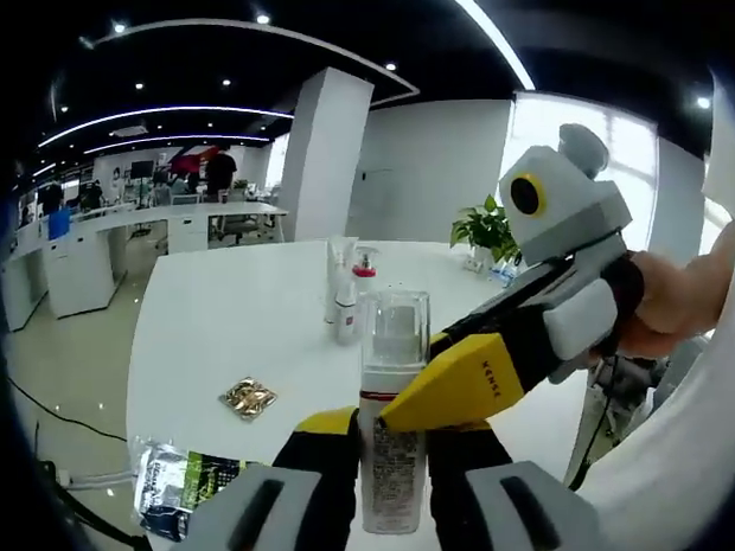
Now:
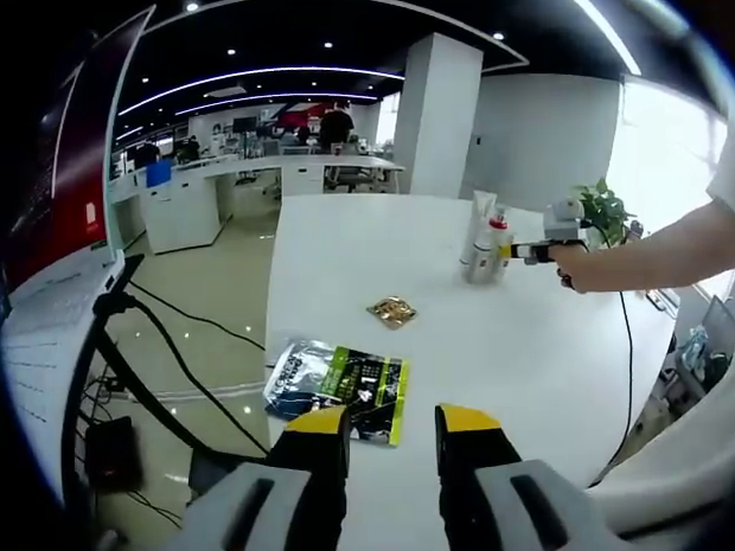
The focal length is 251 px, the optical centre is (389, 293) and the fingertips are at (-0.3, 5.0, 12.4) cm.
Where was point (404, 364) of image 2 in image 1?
[261, 467]
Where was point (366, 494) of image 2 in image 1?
out of view
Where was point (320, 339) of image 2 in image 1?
[173, 443]
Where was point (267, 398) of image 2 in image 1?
[138, 512]
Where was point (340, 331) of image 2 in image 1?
[192, 429]
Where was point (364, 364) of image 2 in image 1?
[219, 471]
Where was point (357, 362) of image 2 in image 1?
[211, 469]
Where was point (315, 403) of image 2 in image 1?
[180, 518]
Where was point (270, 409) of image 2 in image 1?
[144, 524]
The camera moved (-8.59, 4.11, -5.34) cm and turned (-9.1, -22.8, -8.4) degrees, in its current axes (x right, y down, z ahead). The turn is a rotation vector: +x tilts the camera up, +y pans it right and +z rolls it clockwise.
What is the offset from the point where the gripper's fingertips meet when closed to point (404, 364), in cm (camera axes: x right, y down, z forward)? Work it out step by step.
In image 1: (261, 467)
Lens distortion: too large to triangulate
Estimated depth ≈ 31.0 cm
Right of the camera ≈ 2.0 cm
Down from the camera ≈ 9.1 cm
Offset = (right, down, depth) - fingertips = (2.0, 9.1, 31.0) - (-0.3, 5.0, 12.4) = (2.3, 4.1, 18.6) cm
Between the fingers? no
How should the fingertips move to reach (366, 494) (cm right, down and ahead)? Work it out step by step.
In image 1: out of view, so can't triangulate
Estimated depth ≈ 17.1 cm
Right of the camera ≈ -2.0 cm
Down from the camera ≈ 18.1 cm
Offset = (right, down, depth) - fingertips = (-2.0, 18.1, 17.1) - (-0.3, 5.0, 12.4) = (-1.7, 13.1, 4.7) cm
Between the fingers? no
